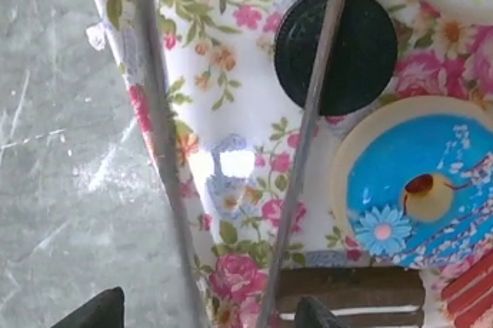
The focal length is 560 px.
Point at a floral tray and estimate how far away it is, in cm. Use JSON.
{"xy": [237, 123], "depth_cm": 23.5}
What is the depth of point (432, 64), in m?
0.21
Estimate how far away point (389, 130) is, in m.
0.20
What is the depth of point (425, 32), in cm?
21.0
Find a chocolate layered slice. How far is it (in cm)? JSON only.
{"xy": [377, 301], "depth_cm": 24.1}
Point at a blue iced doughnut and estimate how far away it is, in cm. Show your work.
Location: (422, 173)
Edges: (422, 97), (422, 267)
Span in the image = 267 − 97 = 170 px
Actual span ≈ 6.5 cm
Distance from the camera = focal length × actual span ÷ span in the image = 560 × 6.5 ÷ 170 = 21.4 cm
